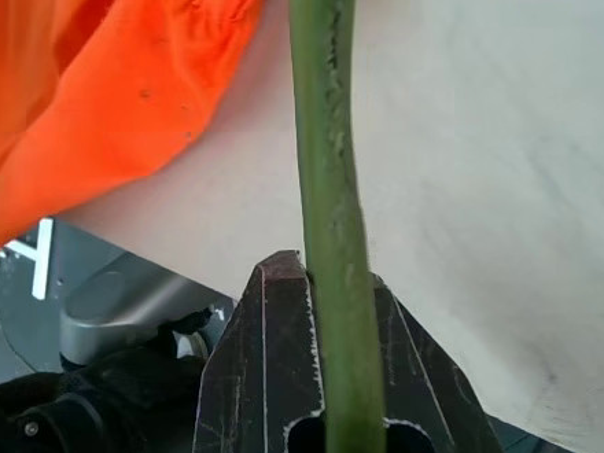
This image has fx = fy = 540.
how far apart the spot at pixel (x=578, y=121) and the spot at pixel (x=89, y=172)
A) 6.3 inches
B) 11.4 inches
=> A) 6.3 inches
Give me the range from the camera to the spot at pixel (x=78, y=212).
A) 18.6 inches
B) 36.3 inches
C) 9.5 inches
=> C) 9.5 inches
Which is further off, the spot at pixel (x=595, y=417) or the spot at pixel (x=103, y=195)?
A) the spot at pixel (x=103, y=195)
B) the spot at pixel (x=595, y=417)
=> A) the spot at pixel (x=103, y=195)
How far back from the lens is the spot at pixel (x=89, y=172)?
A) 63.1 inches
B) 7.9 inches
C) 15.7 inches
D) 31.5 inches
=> B) 7.9 inches
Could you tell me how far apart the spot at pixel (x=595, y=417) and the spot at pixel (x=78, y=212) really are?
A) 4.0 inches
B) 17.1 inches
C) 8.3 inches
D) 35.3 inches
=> C) 8.3 inches
